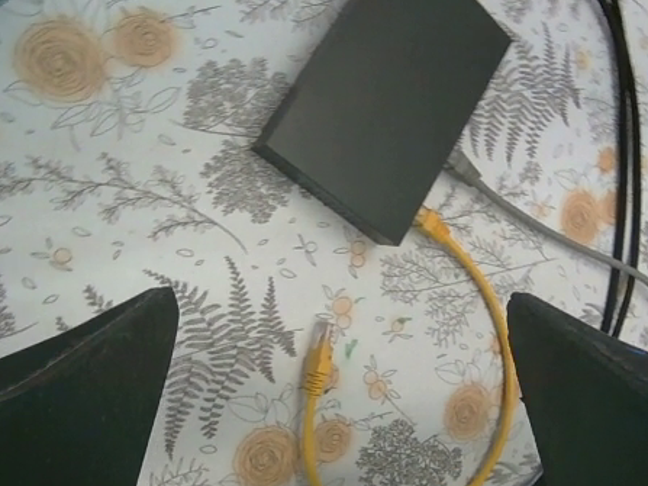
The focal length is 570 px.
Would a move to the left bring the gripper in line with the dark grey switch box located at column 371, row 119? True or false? false
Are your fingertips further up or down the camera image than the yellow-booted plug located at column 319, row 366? up
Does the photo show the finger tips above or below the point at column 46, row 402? above
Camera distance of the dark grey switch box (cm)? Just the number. 32.1
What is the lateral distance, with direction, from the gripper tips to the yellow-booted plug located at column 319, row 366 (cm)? 1.4 to the left
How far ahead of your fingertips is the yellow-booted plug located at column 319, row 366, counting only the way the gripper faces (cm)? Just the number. 6.9
